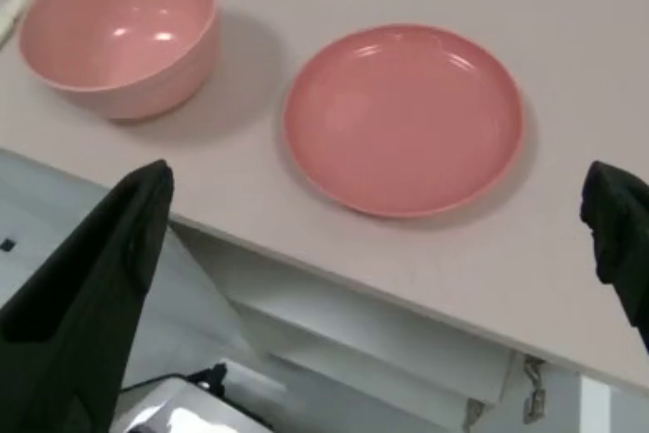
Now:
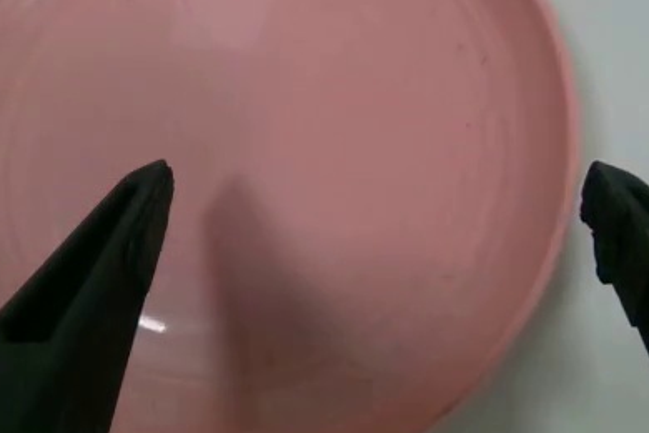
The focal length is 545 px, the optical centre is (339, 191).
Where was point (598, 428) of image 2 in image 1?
[524, 221]
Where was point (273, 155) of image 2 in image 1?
[417, 129]
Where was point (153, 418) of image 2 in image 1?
[369, 203]
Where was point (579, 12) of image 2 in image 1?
[536, 94]
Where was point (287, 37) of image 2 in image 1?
[425, 90]
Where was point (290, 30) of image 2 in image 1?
[426, 88]
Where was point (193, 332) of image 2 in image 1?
[384, 180]
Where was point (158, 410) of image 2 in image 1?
[371, 201]
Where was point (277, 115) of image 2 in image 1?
[419, 116]
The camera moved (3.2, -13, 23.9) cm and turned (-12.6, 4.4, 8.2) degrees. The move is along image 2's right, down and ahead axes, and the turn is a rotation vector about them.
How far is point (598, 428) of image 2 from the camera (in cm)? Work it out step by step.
Same point in image 1: (524, 221)
Lens distortion: small
Without the rotation = (524, 221) rotated by (12.6, -4.4, -8.2) degrees = (475, 78)
Disparity in y = 78 − 428 = -350 px
Pixels from centre = 78 − 191 = -113 px
Depth = (focal length × move down − pixels from centre × move ahead) / disparity = (545 × (-13) − (-113) × 23.9) / (-350) = (-7085 − (-2700.7)) / (-350) = -4384.3 / (-350) = 12.5 cm
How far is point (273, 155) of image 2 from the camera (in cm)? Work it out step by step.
Same point in image 1: (417, 129)
Lens distortion: small
Without the rotation = (417, 129) rotated by (12.6, -4.4, -8.2) degrees = (359, -4)
Disparity in y = -4 − 155 = -159 px
Pixels from centre = -4 − 191 = -195 px
Depth = (focal length × move down − pixels from centre × move ahead) / disparity = (545 × (-13) − (-195) × 23.9) / (-159) = (-7085 − (-4660.5)) / (-159) = -2424.5 / (-159) = 15.2 cm
